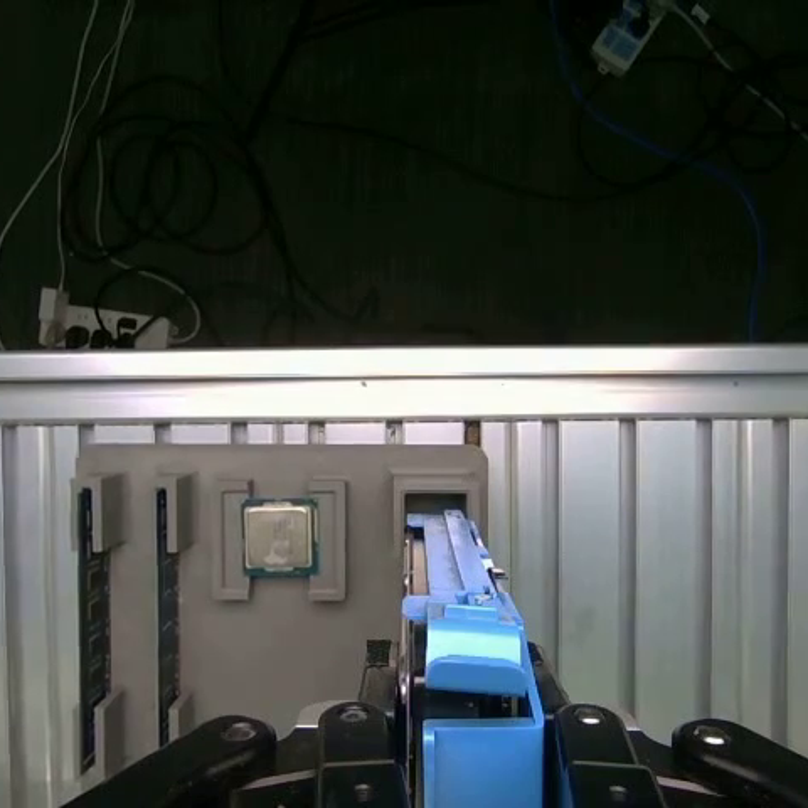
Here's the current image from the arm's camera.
Estimate the processor's real width, not how big it looks in the image.
Answer: That'd be about 0.036 m.
Identify whichever of the disk and the processor lies farther from the camera.
Answer: That's the processor.
The grey fixture tray located at (357, 621) to the disk located at (468, 647), how far?
Answer: I'd say 0.223 m.
